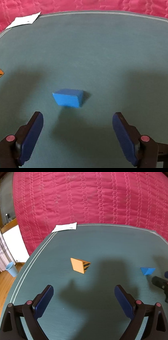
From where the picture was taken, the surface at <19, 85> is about 0.19 m away.
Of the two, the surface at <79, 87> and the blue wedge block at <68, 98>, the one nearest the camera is the blue wedge block at <68, 98>.
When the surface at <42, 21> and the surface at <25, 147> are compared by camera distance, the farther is the surface at <42, 21>.
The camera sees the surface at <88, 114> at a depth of 0.15 m.
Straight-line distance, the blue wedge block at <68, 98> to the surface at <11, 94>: 0.11 m.
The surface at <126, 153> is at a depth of 0.07 m.
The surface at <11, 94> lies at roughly 0.18 m from the camera.
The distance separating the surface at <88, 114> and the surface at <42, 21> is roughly 0.39 m.
